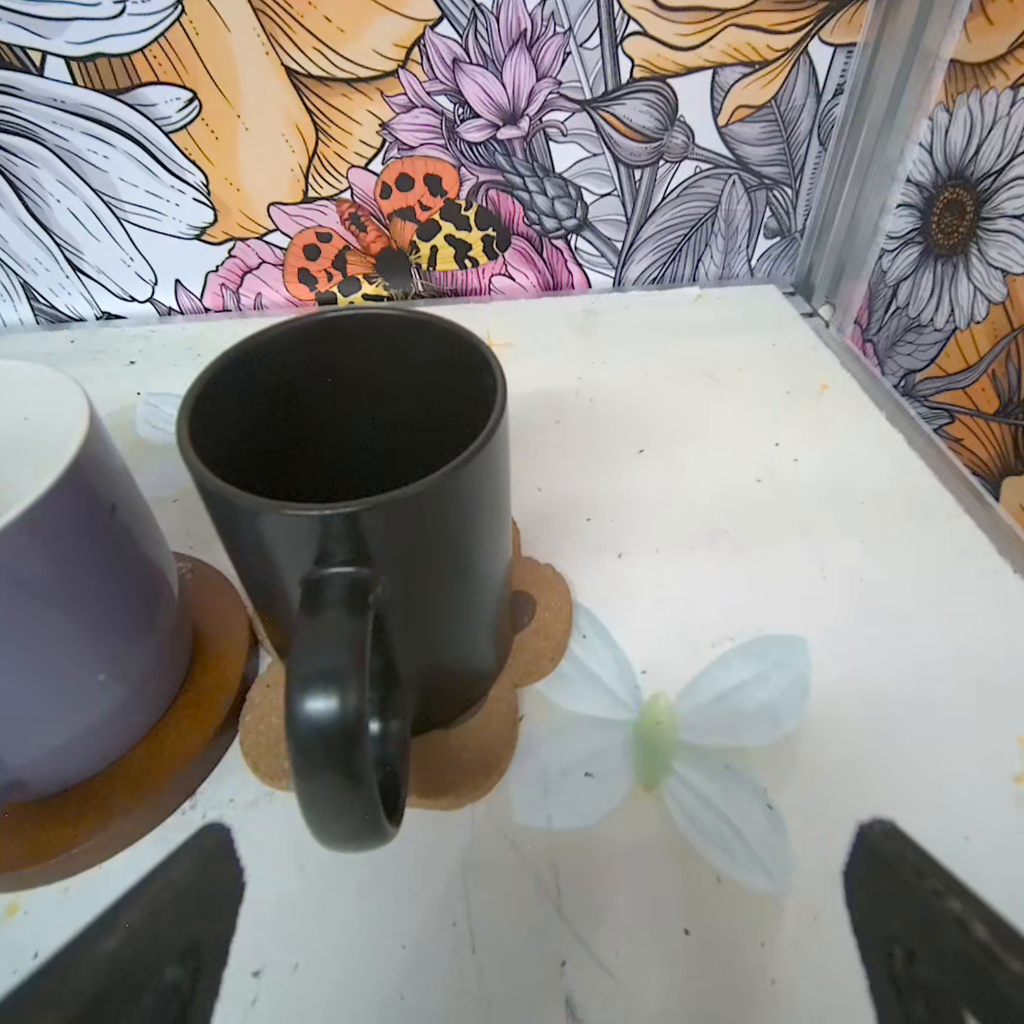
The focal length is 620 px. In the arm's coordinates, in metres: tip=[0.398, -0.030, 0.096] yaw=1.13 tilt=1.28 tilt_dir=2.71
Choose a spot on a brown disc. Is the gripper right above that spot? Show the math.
Brown disc: at (99, 808)
Spot straight below the gripper: (538, 995)
Gap right in the image ≈ -0.127 m
Gap up in the image ≈ 0.040 m
Image right, in the arm's axes = (cos(yaw), sin(yaw)) = (cos(1.13), sin(1.13)) = (0.427, 0.904)
Image up, in the arm's axes = (-sin(yaw), cos(yaw)) = (-0.904, 0.427)
Move = gap right * image right + gap up * image up = -0.127 * (0.427, 0.904) + 0.040 * (-0.904, 0.427) = (-0.090, -0.098) m
Goal = tip + move = (0.398, -0.030) + (-0.090, -0.098) = (0.308, -0.128) m
Length of the move = sqrt((-0.090)^2 + (-0.098)^2) = 0.133 m
Lined up (within 0.02 m)? 0.133 >= 0.02, so no
